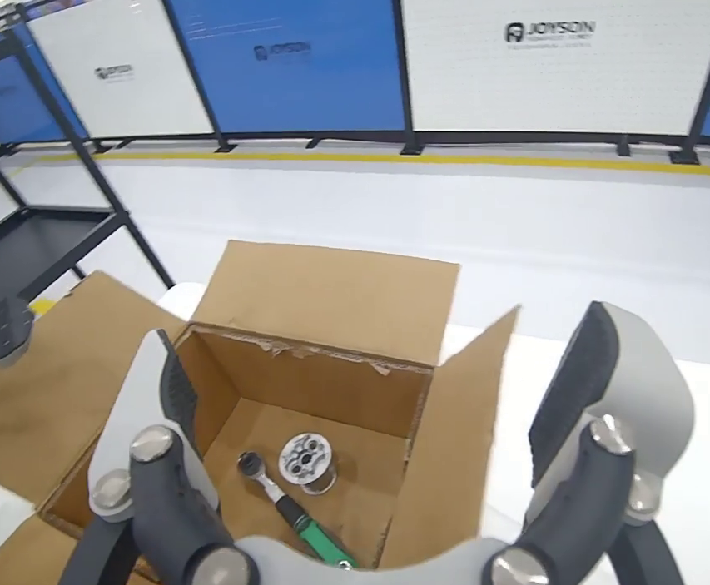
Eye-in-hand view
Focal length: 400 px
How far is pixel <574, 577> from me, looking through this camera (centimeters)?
5.8 centimeters
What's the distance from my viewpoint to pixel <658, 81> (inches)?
68.4 inches
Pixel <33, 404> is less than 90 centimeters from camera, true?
yes
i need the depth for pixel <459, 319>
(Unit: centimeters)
136.9 centimeters
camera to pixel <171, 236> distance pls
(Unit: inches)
85.4 inches
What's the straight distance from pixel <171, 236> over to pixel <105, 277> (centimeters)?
185.1 centimeters
